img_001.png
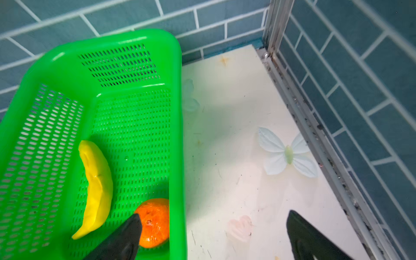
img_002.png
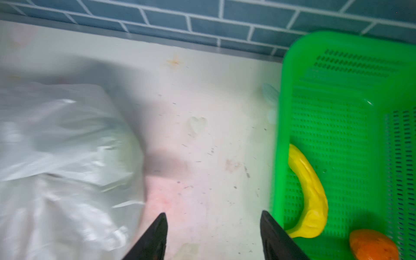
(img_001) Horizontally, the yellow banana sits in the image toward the left.
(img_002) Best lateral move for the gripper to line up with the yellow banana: right.
